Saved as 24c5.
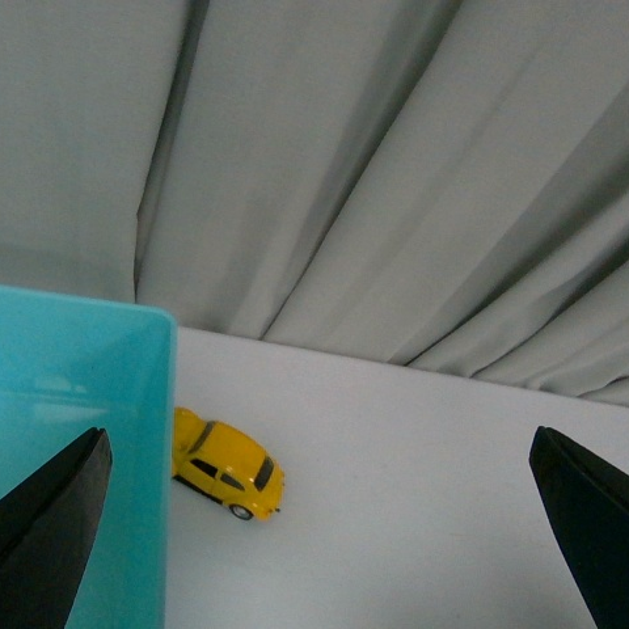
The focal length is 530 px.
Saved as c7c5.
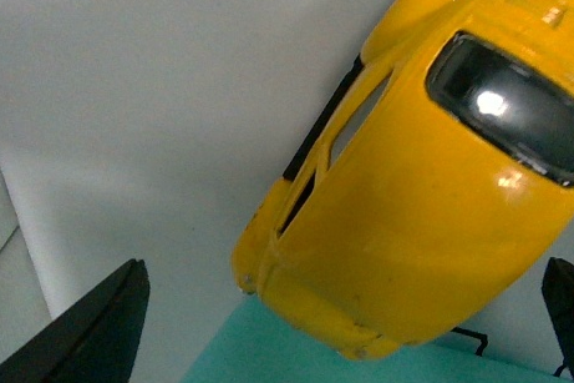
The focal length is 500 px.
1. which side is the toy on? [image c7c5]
Right
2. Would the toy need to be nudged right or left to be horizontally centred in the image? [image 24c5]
Right
